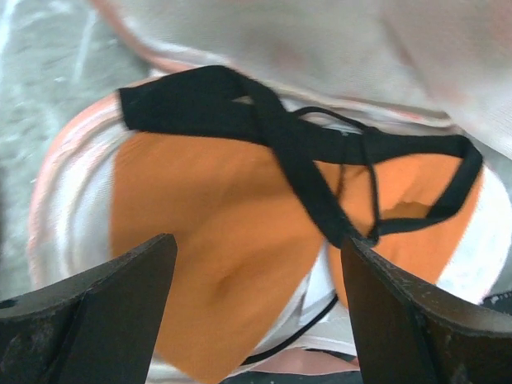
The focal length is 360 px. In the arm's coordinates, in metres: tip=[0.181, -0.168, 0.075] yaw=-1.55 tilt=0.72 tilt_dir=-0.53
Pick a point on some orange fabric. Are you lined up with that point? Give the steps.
Orange fabric: pixel (204, 190)
Going straight down, the gripper lands at: (226, 211)
Offset right in the picture ≈ -0.013 m
Offset up in the picture ≈ 0.014 m
Picture right, in the arm's axes = (cos(yaw), sin(yaw)) = (cos(-1.55), sin(-1.55)) = (0.021, -1.000)
Picture up, in the arm's axes = (-sin(yaw), cos(yaw)) = (1.000, 0.021)
Move = offset right * picture right + offset up * picture up = -0.013 * (0.021, -1.000) + 0.014 * (1.000, 0.021) = (0.014, 0.013) m
Goal = tip + move = (0.181, -0.168) + (0.014, 0.013) = (0.195, -0.155) m
Distance to move = sqrt(0.014^2 + 0.013^2) = 0.019 m
Lined up (within 0.02 m)? 0.019 < 0.02, so yes
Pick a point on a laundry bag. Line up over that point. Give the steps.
Laundry bag: pixel (187, 158)
Going straight down, the gripper lands at: (226, 211)
Offset right in the picture ≈ -0.020 m
Offset up in the picture ≈ 0.031 m
Picture right, in the arm's axes = (cos(yaw), sin(yaw)) = (cos(-1.55), sin(-1.55)) = (0.021, -1.000)
Picture up, in the arm's axes = (-sin(yaw), cos(yaw)) = (1.000, 0.021)
Move = offset right * picture right + offset up * picture up = -0.020 * (0.021, -1.000) + 0.031 * (1.000, 0.021) = (0.031, 0.021) m
Goal = tip + move = (0.181, -0.168) + (0.031, 0.021) = (0.212, -0.147) m
Distance to move = sqrt(0.031^2 + 0.021^2) = 0.037 m
Lined up already (within 0.02 m)? 0.037 >= 0.02, so no
